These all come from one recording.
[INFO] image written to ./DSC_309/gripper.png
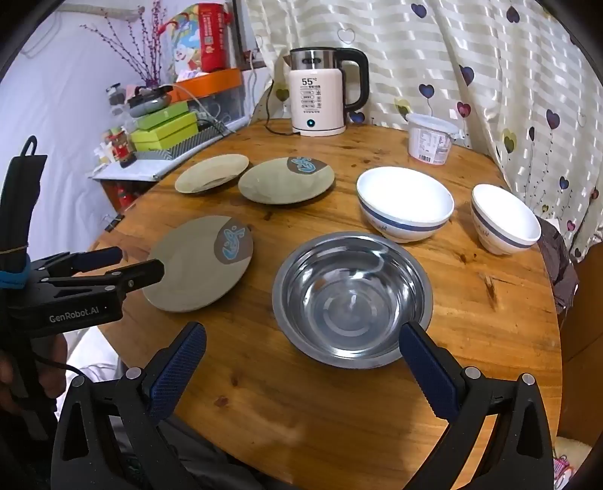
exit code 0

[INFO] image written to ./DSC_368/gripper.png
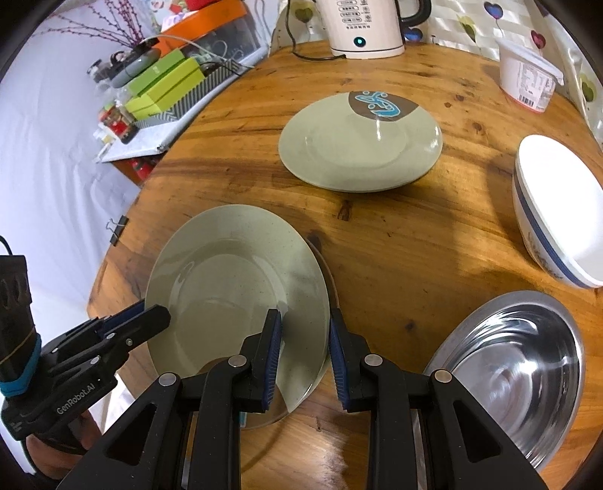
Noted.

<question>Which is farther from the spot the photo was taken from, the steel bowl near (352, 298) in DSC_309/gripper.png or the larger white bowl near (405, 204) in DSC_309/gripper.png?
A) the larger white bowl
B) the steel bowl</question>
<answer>A</answer>
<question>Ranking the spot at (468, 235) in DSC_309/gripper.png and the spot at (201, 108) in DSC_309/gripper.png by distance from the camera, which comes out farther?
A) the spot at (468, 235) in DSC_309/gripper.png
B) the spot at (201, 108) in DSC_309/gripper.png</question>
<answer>B</answer>
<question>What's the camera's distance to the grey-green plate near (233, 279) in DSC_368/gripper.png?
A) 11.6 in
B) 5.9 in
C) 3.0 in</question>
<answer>B</answer>
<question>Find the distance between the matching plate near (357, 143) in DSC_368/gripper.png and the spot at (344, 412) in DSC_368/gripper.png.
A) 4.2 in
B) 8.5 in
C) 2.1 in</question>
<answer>B</answer>
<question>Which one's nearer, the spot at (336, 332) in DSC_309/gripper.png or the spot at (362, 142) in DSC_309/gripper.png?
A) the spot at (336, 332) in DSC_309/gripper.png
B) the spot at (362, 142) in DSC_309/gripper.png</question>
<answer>A</answer>
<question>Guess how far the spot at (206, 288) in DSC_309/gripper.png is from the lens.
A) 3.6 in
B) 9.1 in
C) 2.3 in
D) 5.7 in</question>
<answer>B</answer>
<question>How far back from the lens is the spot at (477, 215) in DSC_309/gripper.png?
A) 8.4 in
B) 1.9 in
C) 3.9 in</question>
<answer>A</answer>
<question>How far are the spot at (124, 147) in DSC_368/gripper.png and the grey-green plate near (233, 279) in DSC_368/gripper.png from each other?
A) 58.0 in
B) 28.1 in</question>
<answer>B</answer>
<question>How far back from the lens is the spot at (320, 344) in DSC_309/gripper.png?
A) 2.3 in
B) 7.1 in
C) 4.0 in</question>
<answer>B</answer>
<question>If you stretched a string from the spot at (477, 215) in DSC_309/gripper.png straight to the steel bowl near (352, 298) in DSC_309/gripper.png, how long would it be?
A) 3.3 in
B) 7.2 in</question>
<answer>B</answer>
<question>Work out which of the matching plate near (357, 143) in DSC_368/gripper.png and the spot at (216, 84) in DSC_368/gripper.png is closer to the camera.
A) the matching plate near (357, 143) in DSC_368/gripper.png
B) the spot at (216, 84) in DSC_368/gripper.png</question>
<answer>A</answer>
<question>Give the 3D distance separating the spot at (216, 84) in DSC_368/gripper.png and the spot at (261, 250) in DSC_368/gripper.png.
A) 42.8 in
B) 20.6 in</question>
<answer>B</answer>
